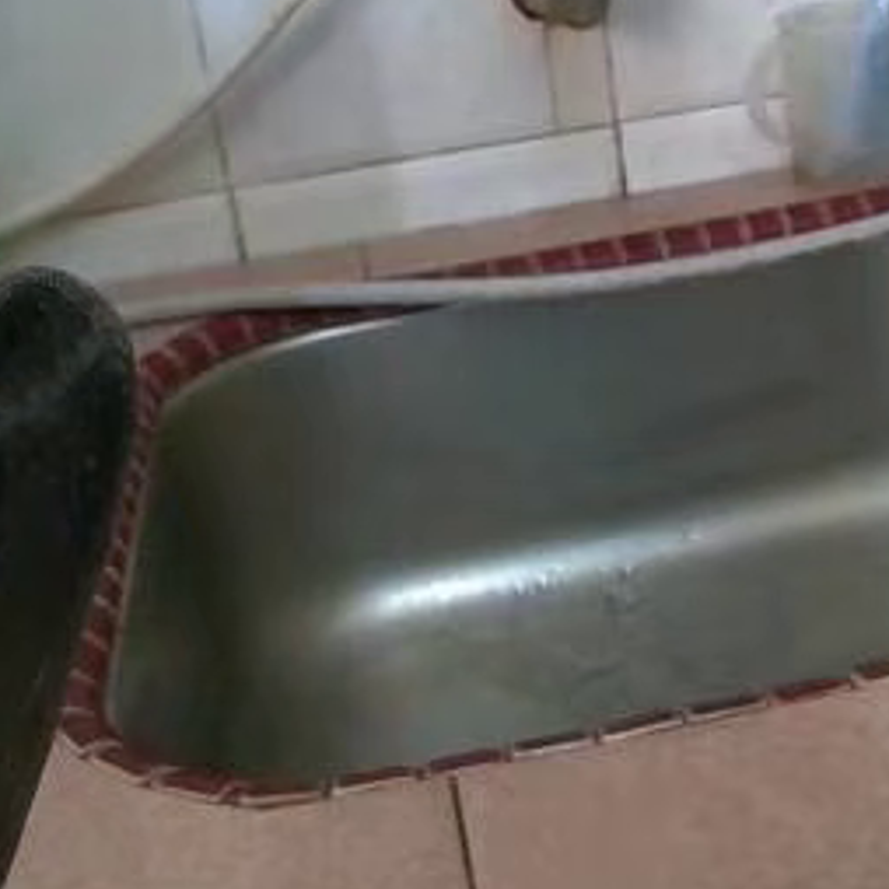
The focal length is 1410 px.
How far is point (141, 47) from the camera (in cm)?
65.9
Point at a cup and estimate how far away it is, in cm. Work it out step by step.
Pixel: (859, 85)
Opposite edges: (834, 0), (845, 175)
Apparent size = √((845 - 834)² + (175 - 0)²) = 175 px
Real size ≈ 8.2 cm
Distance from the camera = focal length × real size / apparent size = 1410 × 8.2 / 175 = 66.1 cm
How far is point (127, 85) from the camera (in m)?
0.662
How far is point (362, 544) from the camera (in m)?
0.624
